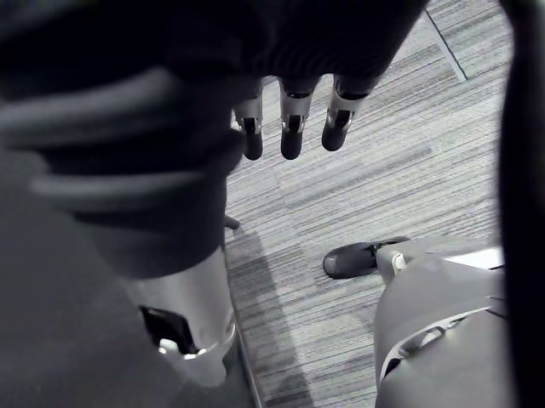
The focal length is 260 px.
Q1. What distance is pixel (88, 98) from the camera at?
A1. 3.7 centimeters

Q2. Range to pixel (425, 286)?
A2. 15.8 centimeters

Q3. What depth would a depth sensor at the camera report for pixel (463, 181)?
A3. 53.3 centimeters

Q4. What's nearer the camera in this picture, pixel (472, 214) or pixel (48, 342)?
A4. Pixel (48, 342)

